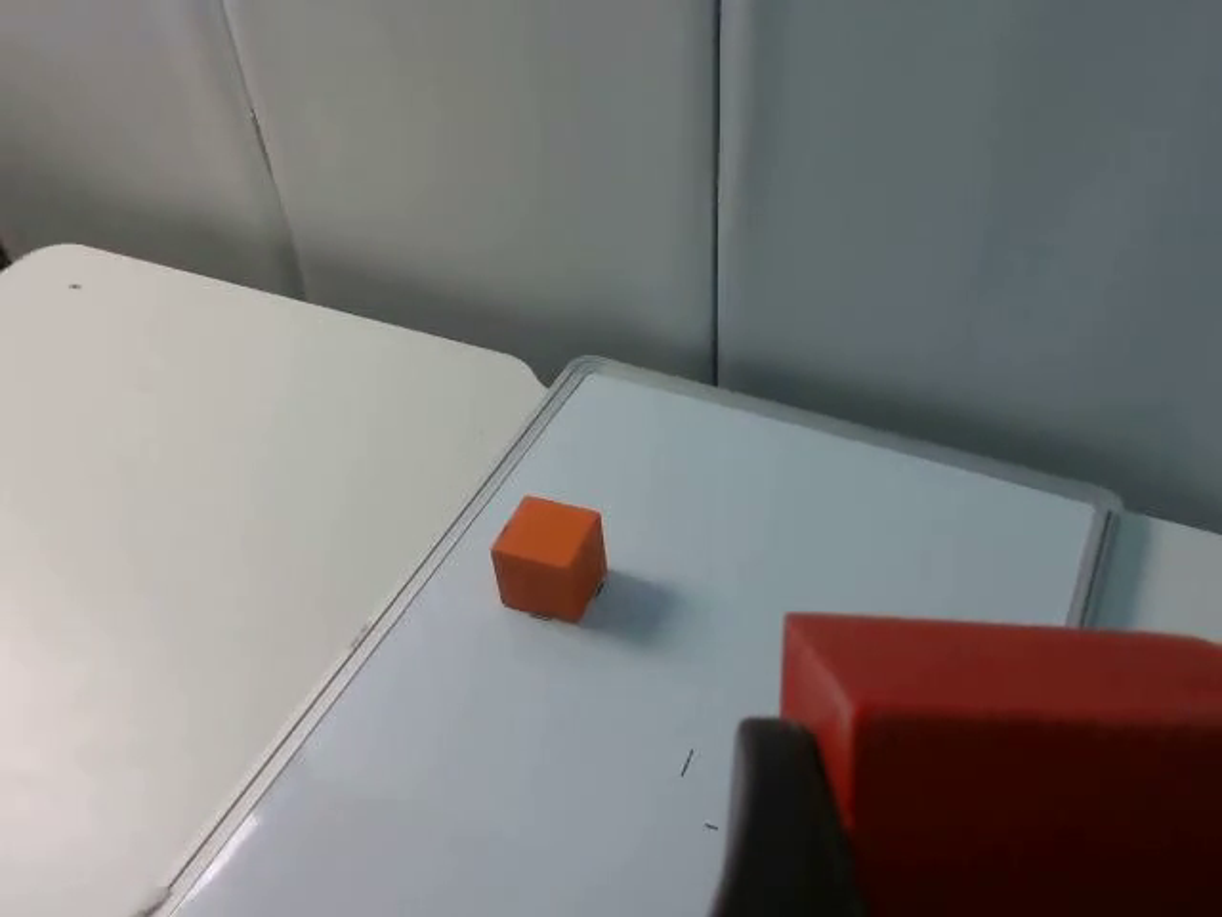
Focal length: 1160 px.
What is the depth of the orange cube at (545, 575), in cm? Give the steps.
True size ~ 6.9 cm
Edge pixels: (536, 614), (563, 503)
Apparent size = sqrt((563 - 536)**2 + (614 - 503)**2) = 114 px
Distance = focal length * true size / apparent size = 1160 * 6.9 / 114 = 70.2 cm
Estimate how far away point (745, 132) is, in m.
0.73
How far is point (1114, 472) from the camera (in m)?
0.78
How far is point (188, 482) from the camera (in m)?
0.82
